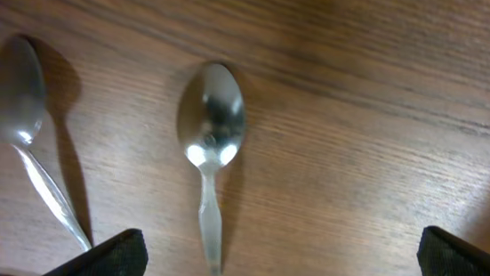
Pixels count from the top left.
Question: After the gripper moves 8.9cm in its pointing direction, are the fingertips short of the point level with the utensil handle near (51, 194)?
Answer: no

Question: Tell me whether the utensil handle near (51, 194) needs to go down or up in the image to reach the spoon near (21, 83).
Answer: up

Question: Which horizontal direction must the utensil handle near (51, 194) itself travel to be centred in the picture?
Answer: right

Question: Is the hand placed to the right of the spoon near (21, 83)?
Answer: yes

